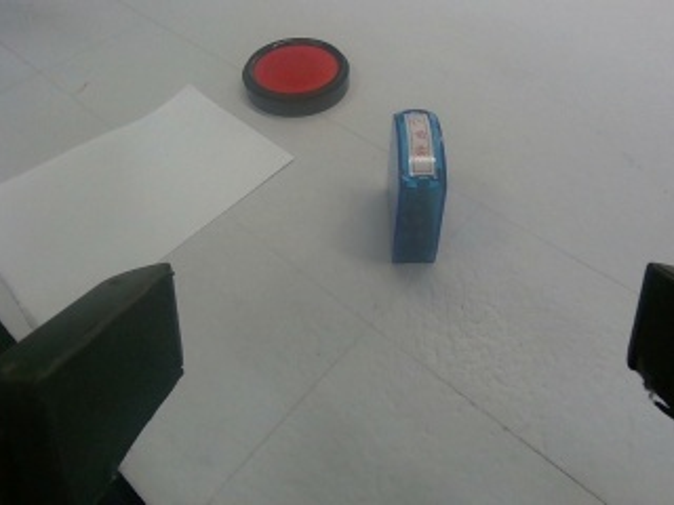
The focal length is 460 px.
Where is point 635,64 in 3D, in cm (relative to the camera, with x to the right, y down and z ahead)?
(20.6, -13.0, 30.3)

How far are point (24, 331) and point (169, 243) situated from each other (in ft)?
0.240

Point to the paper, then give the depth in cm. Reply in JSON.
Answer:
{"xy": [127, 198], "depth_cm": 25.6}

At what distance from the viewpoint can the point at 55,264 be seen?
234 millimetres

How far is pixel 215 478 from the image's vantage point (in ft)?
0.566

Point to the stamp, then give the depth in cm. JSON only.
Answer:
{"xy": [418, 184], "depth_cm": 18.1}

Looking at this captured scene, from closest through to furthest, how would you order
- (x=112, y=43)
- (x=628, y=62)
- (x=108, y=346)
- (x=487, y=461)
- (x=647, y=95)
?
(x=108, y=346) → (x=487, y=461) → (x=647, y=95) → (x=628, y=62) → (x=112, y=43)

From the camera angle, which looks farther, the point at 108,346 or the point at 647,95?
the point at 647,95

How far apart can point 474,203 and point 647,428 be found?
0.127m

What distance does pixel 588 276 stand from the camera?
0.210m

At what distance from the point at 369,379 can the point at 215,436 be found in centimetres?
6.4

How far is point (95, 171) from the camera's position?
27.0 cm

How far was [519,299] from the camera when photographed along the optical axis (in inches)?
8.09

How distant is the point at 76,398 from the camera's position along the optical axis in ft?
0.204

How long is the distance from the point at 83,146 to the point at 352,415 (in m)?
0.228

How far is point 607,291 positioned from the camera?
0.205m

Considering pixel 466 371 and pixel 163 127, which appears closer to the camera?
pixel 466 371

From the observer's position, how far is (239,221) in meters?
0.242

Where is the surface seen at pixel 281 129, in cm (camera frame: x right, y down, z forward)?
(-3.4, -7.6, 28.3)
